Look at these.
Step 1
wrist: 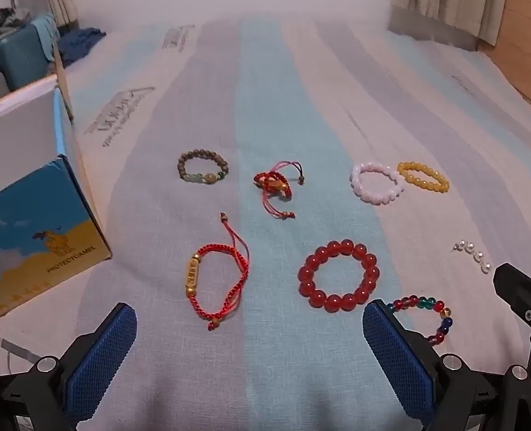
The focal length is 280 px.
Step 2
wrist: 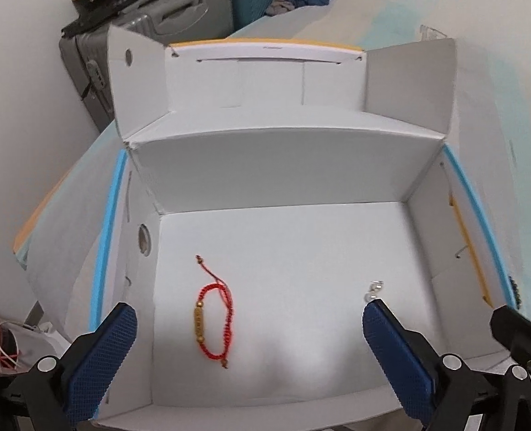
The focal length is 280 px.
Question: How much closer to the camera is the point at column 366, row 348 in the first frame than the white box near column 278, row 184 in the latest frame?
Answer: 113 millimeters.

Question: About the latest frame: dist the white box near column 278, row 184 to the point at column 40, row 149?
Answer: 717 millimeters.

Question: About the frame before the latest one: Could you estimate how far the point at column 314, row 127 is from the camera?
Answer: 416 millimeters.

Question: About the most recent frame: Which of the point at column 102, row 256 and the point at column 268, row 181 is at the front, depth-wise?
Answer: The point at column 102, row 256.

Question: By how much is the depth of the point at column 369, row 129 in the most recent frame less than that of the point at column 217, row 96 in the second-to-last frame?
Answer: 244 millimeters.

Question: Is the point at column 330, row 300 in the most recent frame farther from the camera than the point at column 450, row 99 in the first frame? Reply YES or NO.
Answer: NO.

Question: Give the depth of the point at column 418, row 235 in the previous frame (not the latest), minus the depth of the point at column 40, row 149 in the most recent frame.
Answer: -314 millimeters.

